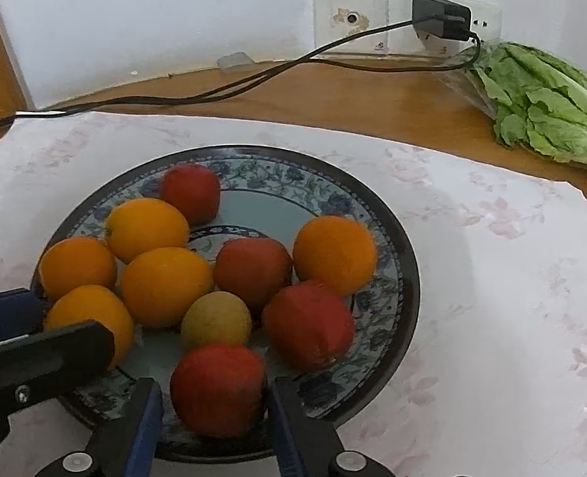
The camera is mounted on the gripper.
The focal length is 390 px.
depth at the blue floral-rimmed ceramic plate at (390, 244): 17.7 centimeters
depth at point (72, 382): 9.0 centimeters
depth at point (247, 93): 34.2 centimeters
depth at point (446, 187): 24.2 centimeters
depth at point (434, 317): 16.9 centimeters
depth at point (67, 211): 21.6 centimeters
